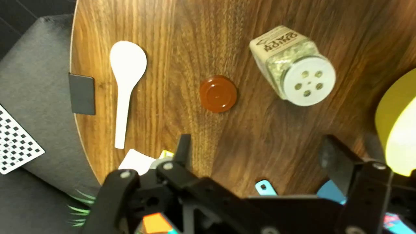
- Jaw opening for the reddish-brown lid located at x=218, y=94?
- Around 44 millimetres across.
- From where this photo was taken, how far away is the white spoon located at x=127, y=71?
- The white spoon located at x=127, y=71 sits about 266 millimetres away.
